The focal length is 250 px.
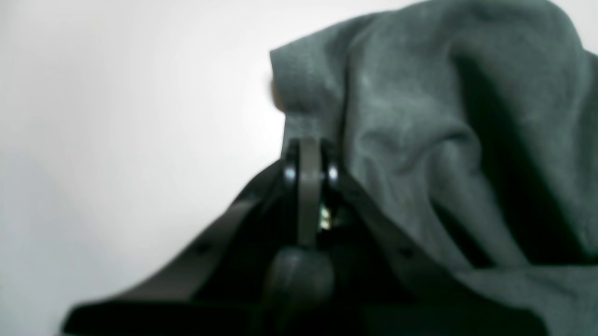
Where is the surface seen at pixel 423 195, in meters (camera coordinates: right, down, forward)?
(0.053, 0.011, 0.113)

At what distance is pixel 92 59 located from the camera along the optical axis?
0.414ft

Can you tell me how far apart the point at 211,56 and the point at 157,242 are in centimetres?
9.2

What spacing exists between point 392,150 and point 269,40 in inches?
3.11

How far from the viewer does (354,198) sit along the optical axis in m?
0.084

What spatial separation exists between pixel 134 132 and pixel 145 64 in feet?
0.113

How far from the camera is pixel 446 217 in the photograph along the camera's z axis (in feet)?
0.367

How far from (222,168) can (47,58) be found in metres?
0.109

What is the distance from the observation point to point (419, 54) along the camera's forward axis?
11.7 cm

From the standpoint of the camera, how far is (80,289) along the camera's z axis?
0.115 meters

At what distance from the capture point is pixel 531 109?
107mm

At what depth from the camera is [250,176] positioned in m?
0.117

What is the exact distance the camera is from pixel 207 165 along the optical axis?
119 millimetres

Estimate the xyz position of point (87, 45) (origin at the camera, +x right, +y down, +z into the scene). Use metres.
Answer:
(-0.110, -0.064, 0.127)

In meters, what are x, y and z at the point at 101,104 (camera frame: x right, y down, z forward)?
(-0.100, -0.032, 0.124)

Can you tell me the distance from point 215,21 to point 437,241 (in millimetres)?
148

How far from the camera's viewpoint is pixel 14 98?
0.126 metres

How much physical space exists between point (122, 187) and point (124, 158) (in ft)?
0.046
